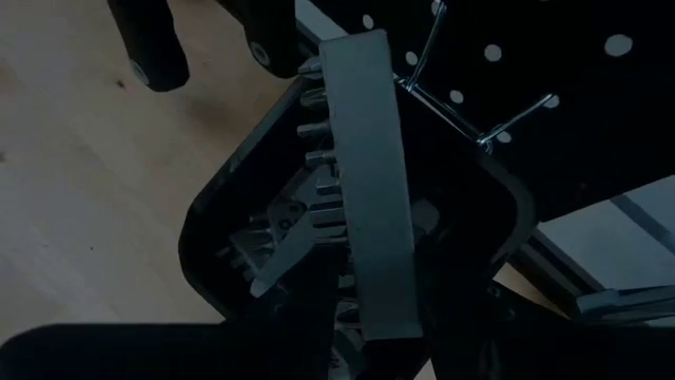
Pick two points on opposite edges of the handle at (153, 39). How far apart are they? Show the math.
Physical size ≈ 2.3 cm
Edges: (126, 50), (174, 32)
Apparent size = √((174 - 126)² + (50 - 32)²) = 51 px
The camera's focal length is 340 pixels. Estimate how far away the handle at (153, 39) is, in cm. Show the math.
Distance from the camera = focal length · physical size / apparent size = 340 · 2.3 / 51 = 15.3 cm
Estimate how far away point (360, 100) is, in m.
0.10
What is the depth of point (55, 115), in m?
0.20
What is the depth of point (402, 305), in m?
0.10
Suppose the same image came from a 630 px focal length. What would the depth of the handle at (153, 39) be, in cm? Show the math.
Distance from the camera = focal length · physical size / apparent size = 630 · 2.3 / 51 = 28.4 cm
